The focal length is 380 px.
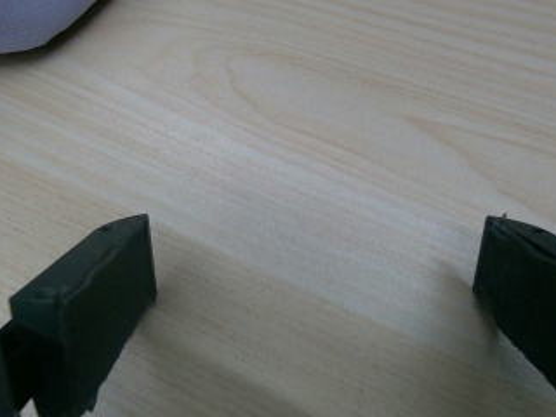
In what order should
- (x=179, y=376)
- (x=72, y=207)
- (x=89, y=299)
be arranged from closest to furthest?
(x=89, y=299)
(x=179, y=376)
(x=72, y=207)

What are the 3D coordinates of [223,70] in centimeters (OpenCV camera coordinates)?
(-2.1, -5.2, 14.2)

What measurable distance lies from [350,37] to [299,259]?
0.097 m

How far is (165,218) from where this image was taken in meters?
0.113

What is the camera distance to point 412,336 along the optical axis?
0.096 m

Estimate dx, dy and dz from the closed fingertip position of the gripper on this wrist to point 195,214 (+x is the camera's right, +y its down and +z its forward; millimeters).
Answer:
(-34, -5, 1)

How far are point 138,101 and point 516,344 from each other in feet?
0.434

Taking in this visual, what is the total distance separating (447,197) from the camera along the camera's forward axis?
115 millimetres

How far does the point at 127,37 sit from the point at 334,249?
119mm

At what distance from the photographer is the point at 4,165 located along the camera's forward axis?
0.122 metres

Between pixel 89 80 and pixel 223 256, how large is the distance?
0.088 m

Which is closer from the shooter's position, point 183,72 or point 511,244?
point 511,244

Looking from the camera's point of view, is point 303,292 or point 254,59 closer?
point 303,292

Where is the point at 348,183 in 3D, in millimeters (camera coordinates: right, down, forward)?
(22, -8, 118)

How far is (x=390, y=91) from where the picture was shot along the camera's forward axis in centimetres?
13.6

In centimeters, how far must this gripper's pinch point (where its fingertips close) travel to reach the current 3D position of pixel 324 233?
0.5

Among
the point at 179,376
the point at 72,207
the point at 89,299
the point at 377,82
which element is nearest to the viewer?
the point at 89,299

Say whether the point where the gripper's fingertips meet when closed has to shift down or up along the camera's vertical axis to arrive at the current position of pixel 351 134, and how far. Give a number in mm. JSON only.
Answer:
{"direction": "up", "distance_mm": 31}

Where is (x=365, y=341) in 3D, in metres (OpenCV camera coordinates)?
(0.022, 0.034, 0.095)

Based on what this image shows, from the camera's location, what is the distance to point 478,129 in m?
0.128

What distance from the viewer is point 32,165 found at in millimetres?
122

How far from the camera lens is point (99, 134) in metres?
0.128

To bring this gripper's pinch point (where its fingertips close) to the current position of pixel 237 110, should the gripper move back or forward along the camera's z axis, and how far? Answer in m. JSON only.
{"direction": "forward", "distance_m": 0.020}

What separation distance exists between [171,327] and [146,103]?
80 mm

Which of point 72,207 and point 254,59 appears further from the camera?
point 254,59

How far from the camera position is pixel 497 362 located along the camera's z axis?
0.305ft

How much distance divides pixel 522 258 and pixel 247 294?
0.210 ft
